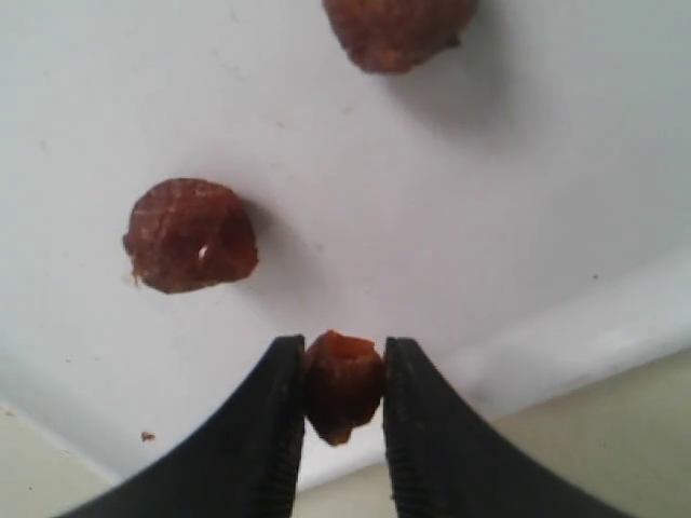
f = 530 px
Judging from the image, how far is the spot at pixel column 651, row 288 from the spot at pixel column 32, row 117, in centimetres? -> 15.1 centimetres
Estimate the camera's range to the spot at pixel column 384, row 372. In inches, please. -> 4.5 inches
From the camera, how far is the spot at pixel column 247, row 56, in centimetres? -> 10.9 centimetres
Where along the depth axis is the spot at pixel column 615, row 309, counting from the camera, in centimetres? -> 13.2 centimetres
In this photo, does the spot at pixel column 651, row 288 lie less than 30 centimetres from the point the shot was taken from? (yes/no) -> Yes
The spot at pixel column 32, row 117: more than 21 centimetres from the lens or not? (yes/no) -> No
